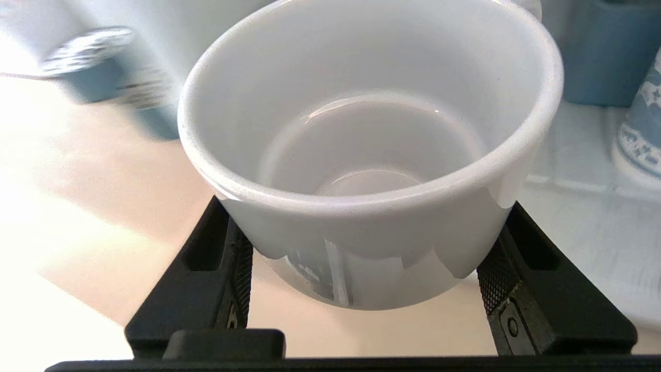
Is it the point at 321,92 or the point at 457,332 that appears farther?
the point at 457,332

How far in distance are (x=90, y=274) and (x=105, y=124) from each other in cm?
25.6

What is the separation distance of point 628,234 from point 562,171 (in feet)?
0.167

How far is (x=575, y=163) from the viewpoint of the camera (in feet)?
0.727

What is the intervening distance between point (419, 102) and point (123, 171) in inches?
16.29

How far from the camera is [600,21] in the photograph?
0.639 feet

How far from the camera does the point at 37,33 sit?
51.8 cm

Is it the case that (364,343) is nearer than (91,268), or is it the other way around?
(364,343)

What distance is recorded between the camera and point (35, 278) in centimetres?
34.4

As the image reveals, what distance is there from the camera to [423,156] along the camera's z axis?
0.121 meters

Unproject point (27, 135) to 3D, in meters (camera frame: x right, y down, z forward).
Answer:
(-0.477, -0.078, 0.521)

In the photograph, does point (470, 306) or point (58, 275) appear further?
point (58, 275)

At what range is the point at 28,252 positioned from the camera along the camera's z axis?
14.46 inches

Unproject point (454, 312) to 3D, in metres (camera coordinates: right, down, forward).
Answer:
(0.086, 0.090, 0.236)

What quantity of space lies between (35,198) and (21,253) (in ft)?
0.282

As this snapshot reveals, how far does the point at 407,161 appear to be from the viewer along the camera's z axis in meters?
0.125

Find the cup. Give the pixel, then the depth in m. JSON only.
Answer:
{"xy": [372, 155], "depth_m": 0.129}

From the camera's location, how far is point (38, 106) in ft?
1.869
